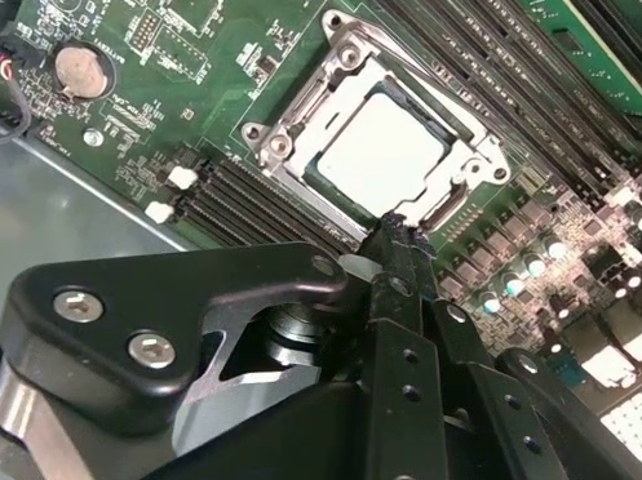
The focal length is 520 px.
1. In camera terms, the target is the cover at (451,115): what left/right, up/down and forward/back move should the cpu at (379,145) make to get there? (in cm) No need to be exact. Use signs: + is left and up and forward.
-3, +1, +0
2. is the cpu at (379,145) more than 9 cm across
No.
